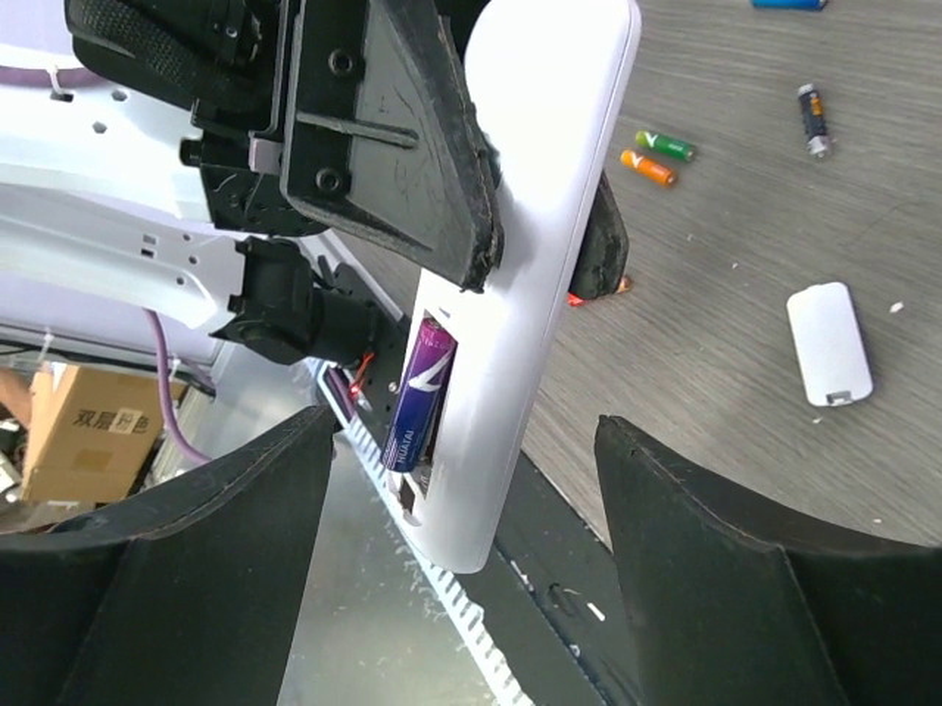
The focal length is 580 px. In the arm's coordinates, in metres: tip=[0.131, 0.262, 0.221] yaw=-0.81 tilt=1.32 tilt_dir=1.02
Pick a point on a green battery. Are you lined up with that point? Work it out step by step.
Green battery: pixel (668, 146)
Where the gripper would land if lowered straight down: (462, 422)
Offset right in the image ≈ -0.016 m (as if seen from straight overhead; perspective puts the point's pixel right of the landing spot)
Offset up in the image ≈ 0.208 m
Image right, in the arm's axes = (cos(yaw), sin(yaw)) = (cos(-0.81), sin(-0.81)) = (0.689, -0.724)
Image up, in the arm's axes = (-sin(yaw), cos(yaw)) = (0.724, 0.689)
Move = offset right × image right + offset up × image up = -0.016 × (0.689, -0.724) + 0.208 × (0.724, 0.689) = (0.140, 0.155) m
Goal = tip + move = (0.131, 0.262) + (0.140, 0.155) = (0.271, 0.417) m
Length of the move = √(0.140² + 0.155²) = 0.209 m
Lined up (within 0.02 m)? 0.209 ≥ 0.02, so no
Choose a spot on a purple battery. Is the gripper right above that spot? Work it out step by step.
Purple battery: pixel (433, 353)
Where the gripper would land if lowered straight down: (462, 422)
Offset right in the image ≈ 0.005 m (as if seen from straight overhead; perspective puts the point's pixel left of the landing spot)
Offset up in the image ≈ 0.015 m
Image right, in the arm's axes = (cos(yaw), sin(yaw)) = (cos(-0.81), sin(-0.81)) = (0.689, -0.724)
Image up, in the arm's axes = (-sin(yaw), cos(yaw)) = (0.724, 0.689)
Move = offset right × image right + offset up × image up = 0.005 × (0.689, -0.724) + 0.015 × (0.724, 0.689) = (0.014, 0.007) m
Goal = tip + move = (0.131, 0.262) + (0.014, 0.007) = (0.145, 0.269) m
Length of the move = √(0.014² + 0.007²) = 0.016 m
Lined up (within 0.02 m)? 0.016 < 0.02, so yes
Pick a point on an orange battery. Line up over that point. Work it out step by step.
Orange battery: pixel (633, 161)
Where the gripper would land if lowered straight down: (462, 422)
Offset right in the image ≈ -0.041 m (as if seen from straight overhead; perspective puts the point's pixel right of the landing spot)
Offset up in the image ≈ 0.209 m
Image right, in the arm's axes = (cos(yaw), sin(yaw)) = (cos(-0.81), sin(-0.81)) = (0.689, -0.724)
Image up, in the arm's axes = (-sin(yaw), cos(yaw)) = (0.724, 0.689)
Move = offset right × image right + offset up × image up = -0.041 × (0.689, -0.724) + 0.209 × (0.724, 0.689) = (0.123, 0.174) m
Goal = tip + move = (0.131, 0.262) + (0.123, 0.174) = (0.254, 0.436) m
Length of the move = √(0.123² + 0.174²) = 0.213 m
Lined up before moving (within 0.02 m)? 0.213 ≥ 0.02, so no
